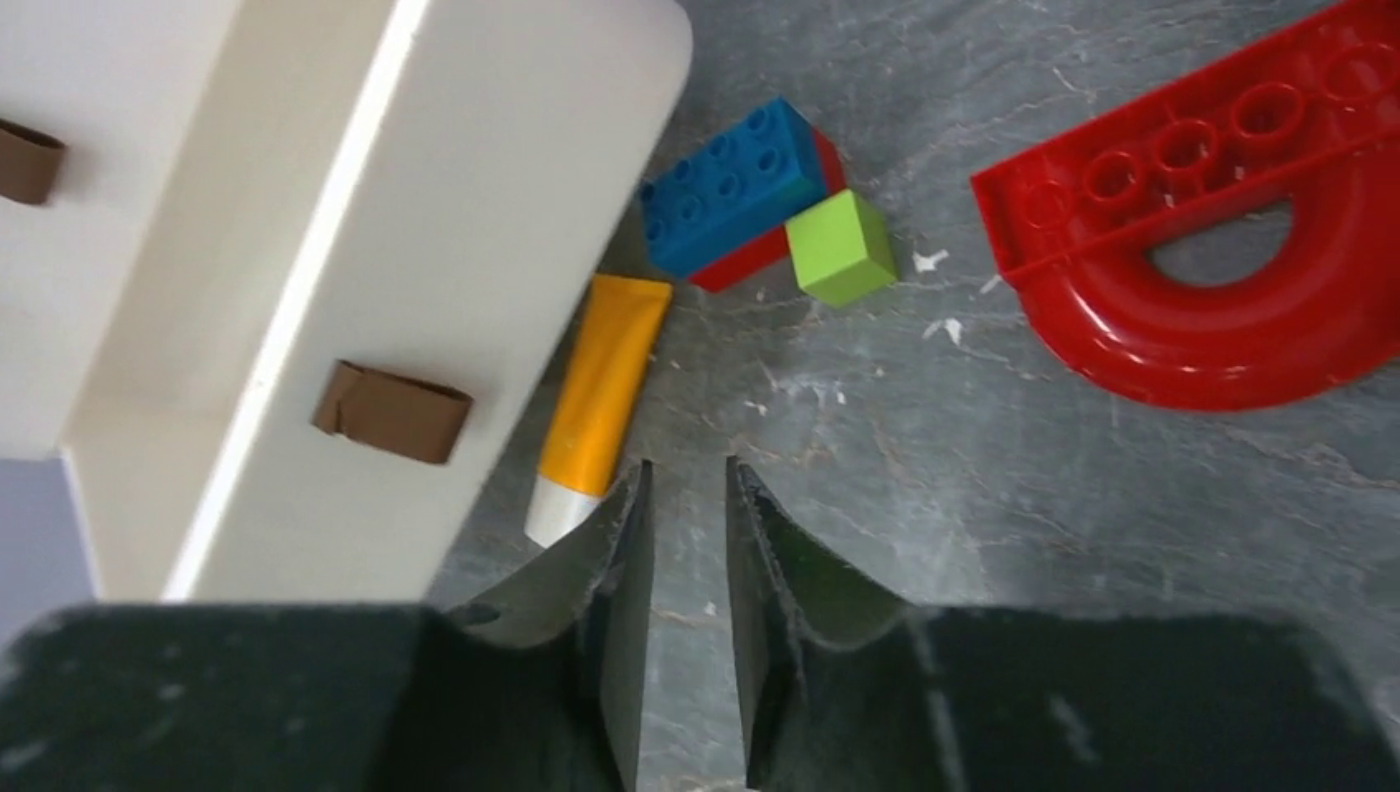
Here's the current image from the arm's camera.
If I put my fingers on the right side of the white cap at 562,507, from the camera's view, are they between the white cap at 562,507 and the green brick at 837,238?
Yes.
Trimming a strip off just one side edge, which side, left or right, would you crop to cut out the green brick at 837,238 but keep the white cap at 562,507?
Right.
Viewing this photo on a small screen that starts at the top and scrolls down, which of the green brick at 837,238 or the white cap at 562,507 comes into view first?
The green brick.
